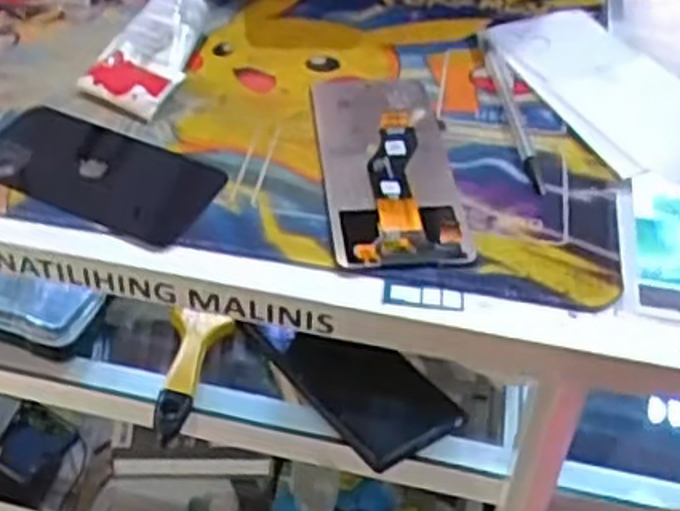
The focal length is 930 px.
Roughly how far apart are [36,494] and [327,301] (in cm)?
53.4

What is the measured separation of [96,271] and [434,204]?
0.179 metres

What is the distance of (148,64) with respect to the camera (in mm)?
543

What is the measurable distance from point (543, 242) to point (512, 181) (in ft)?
0.144

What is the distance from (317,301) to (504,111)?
18.1 cm

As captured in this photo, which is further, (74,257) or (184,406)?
(184,406)

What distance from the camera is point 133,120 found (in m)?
0.526

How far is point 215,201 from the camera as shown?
1.608ft

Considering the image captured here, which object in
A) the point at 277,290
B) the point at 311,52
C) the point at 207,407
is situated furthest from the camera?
the point at 207,407

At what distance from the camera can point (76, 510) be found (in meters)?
1.140

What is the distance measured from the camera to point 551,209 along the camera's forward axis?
50.0 centimetres

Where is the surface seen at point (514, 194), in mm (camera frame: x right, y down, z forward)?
(92, -33, 505)

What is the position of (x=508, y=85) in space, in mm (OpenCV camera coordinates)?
(101, -103, 569)

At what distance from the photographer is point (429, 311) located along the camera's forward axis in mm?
452

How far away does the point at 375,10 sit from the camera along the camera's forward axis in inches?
24.34

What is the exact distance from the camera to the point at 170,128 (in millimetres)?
524

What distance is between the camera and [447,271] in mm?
463

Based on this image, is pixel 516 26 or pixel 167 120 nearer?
pixel 167 120

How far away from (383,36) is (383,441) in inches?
10.32

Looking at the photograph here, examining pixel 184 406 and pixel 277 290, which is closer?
pixel 277 290

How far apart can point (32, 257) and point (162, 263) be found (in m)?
0.070

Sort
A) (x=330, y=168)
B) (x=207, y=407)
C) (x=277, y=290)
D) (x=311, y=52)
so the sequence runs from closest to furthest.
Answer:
(x=277, y=290) < (x=330, y=168) < (x=311, y=52) < (x=207, y=407)

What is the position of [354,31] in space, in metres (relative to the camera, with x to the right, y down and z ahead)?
(0.010, -0.147, 0.604)
